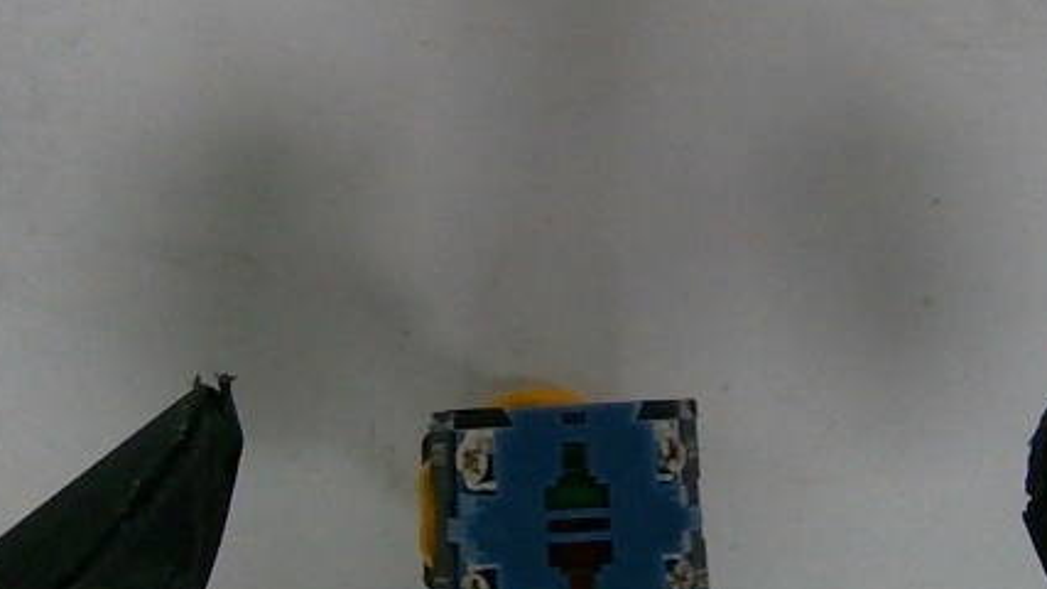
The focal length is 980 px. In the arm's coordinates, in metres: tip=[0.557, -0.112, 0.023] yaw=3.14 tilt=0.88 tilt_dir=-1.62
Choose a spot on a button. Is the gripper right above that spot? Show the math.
Button: at (577, 531)
Spot straight below the gripper: (588, 421)
Error right in the picture ≈ -0.001 m
Error up in the picture ≈ -0.014 m
Picture right, in the arm's axes = (cos(yaw), sin(yaw)) = (cos(3.14), sin(3.14)) = (-1.000, 0.002)
Picture up, in the arm's axes = (-sin(yaw), cos(yaw)) = (-0.002, -1.000)
Move = error right * picture right + error up * picture up = -0.001 * (-1.000, 0.002) + (-0.014) * (-0.002, -1.000) = (0.001, 0.014) m
Goal = tip + move = (0.557, -0.112) + (0.001, 0.014) = (0.558, -0.098) m
Length of the move = sqrt(0.001^2 + 0.014^2) = 0.014 m
Lined up (within 0.02 m)? 0.014 < 0.02, so yes
